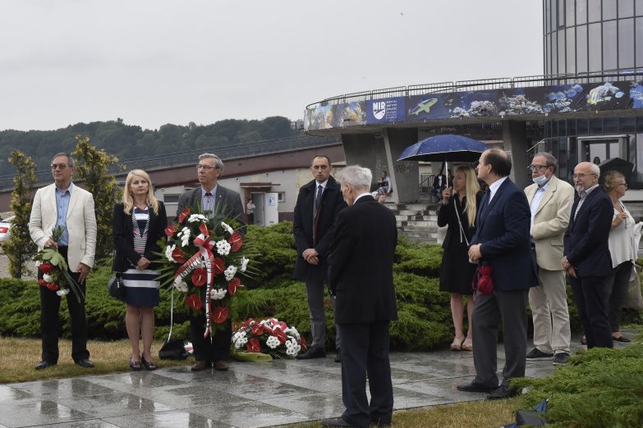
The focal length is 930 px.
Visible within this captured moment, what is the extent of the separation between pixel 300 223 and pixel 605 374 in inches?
170

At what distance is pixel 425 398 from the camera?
7373 millimetres

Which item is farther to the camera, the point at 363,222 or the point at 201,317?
the point at 201,317

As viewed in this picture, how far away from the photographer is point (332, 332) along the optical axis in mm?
9702

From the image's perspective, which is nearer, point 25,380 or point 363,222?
point 363,222

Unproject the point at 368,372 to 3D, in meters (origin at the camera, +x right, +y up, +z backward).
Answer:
(0.33, -1.12, -6.53)

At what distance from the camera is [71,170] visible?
9.01 meters

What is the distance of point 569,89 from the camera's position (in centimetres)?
4279

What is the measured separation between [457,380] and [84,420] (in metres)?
3.31

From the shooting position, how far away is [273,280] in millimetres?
11857

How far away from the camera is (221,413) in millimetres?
6730

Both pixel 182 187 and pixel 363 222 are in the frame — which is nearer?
pixel 363 222

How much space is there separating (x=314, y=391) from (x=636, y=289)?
4373 mm

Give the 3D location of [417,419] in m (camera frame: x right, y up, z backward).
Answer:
(0.67, -1.44, -6.48)

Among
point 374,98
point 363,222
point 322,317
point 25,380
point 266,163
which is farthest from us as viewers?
point 266,163

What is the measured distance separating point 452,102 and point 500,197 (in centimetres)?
3813

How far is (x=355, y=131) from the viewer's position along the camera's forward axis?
173ft

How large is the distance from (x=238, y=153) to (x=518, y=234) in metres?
51.0

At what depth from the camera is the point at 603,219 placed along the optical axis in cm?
863

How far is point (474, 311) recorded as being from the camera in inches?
302

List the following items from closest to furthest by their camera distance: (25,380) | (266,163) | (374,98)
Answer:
(25,380) → (374,98) → (266,163)

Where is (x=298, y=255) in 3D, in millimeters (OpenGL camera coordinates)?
(-232, -418, -9329)

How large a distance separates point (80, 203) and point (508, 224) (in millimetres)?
4141
